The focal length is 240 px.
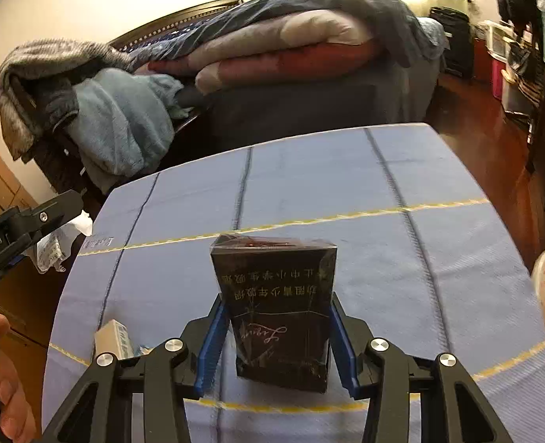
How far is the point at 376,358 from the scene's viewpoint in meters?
0.064

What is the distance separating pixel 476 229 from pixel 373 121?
0.361 metres

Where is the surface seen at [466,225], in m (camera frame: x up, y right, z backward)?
(-0.001, 0.180, -0.170)

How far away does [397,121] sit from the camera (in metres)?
0.534

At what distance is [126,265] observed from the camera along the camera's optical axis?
25.4cm

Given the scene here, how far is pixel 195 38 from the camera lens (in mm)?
572

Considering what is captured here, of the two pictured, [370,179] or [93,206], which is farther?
[93,206]

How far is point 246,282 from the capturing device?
0.317 feet

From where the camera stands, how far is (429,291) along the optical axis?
148 mm

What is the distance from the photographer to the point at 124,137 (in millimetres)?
512

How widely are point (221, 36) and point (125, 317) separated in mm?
699

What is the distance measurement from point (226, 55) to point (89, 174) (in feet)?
1.665

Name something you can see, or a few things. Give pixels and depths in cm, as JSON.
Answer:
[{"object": "table", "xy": [358, 187], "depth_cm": 23.5}, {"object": "box", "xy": [115, 338], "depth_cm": 16.8}, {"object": "black cigarette pack", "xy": [275, 309], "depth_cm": 9.8}]

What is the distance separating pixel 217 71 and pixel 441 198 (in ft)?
2.149

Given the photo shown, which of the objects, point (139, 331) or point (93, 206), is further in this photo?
point (93, 206)

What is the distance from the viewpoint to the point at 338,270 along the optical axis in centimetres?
18.3

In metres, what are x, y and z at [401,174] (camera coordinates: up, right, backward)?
(0.052, 0.139, -0.232)

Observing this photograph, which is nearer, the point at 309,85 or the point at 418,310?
the point at 418,310
